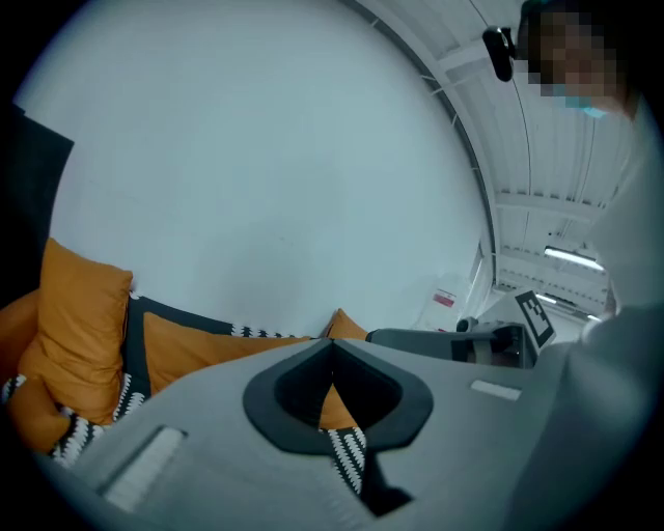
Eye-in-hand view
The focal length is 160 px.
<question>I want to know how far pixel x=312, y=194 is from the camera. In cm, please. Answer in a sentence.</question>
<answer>The camera is separated from pixel x=312, y=194 by 59.1 cm.</answer>
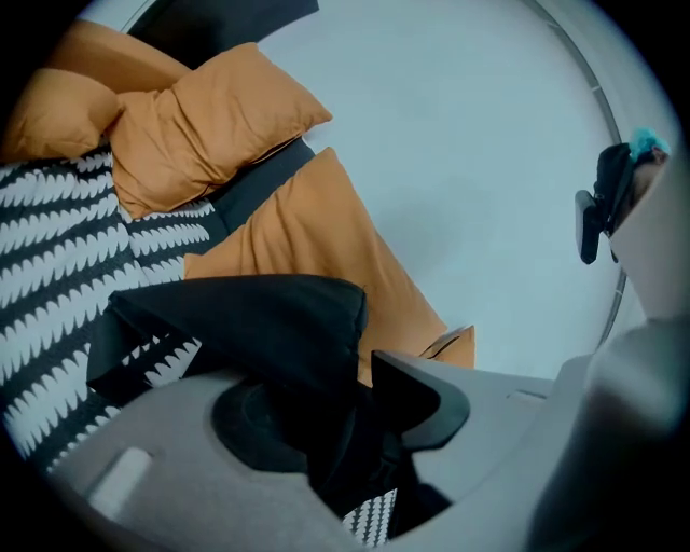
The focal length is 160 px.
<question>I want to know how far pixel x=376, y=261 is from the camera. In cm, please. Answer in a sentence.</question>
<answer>The camera is separated from pixel x=376, y=261 by 27.6 cm.</answer>
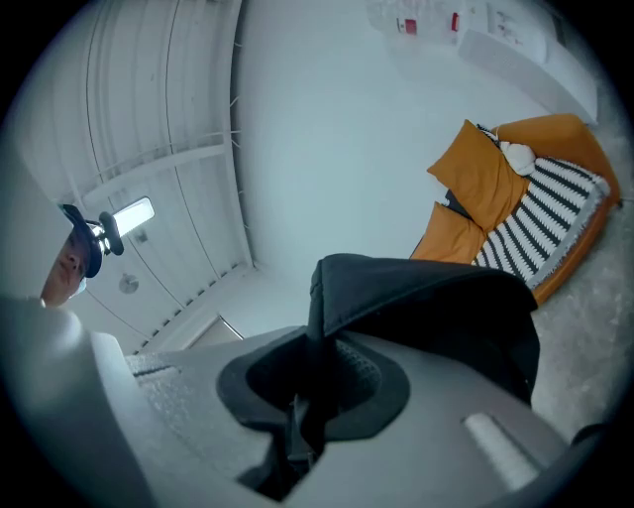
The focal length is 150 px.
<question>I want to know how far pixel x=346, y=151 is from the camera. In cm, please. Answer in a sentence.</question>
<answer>The camera is separated from pixel x=346, y=151 by 100.6 cm.</answer>
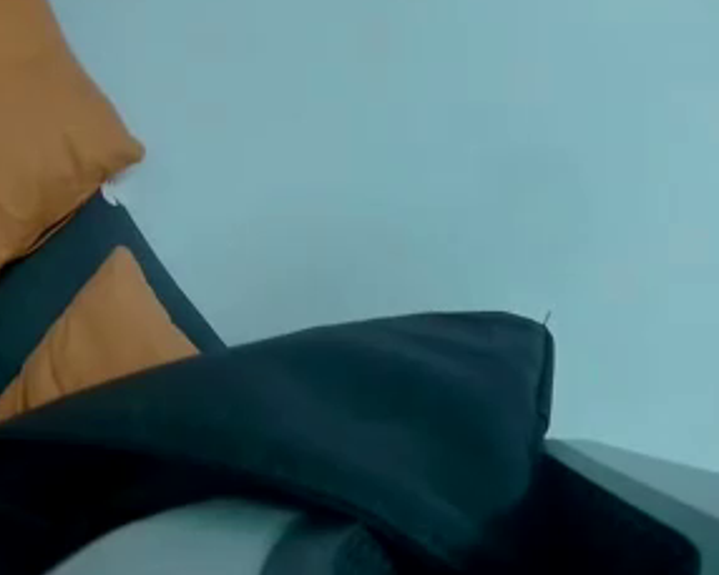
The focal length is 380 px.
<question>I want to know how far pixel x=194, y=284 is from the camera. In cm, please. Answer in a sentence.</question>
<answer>The camera is separated from pixel x=194, y=284 by 64.8 cm.</answer>
